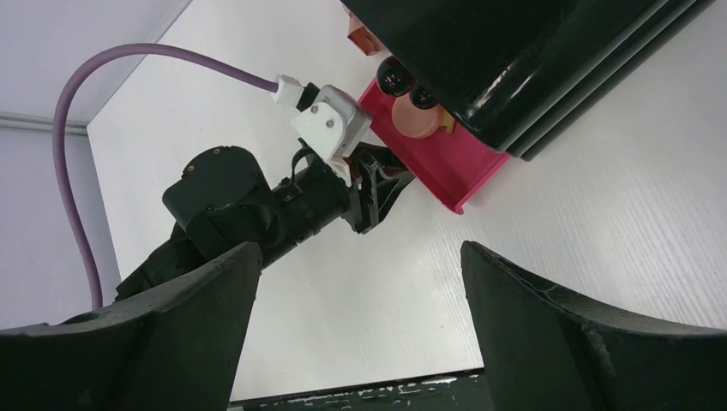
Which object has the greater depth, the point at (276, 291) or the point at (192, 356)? The point at (276, 291)
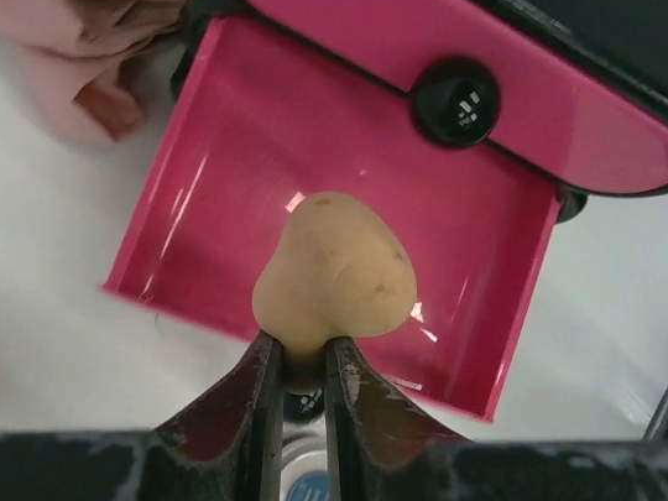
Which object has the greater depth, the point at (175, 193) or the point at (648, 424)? The point at (648, 424)
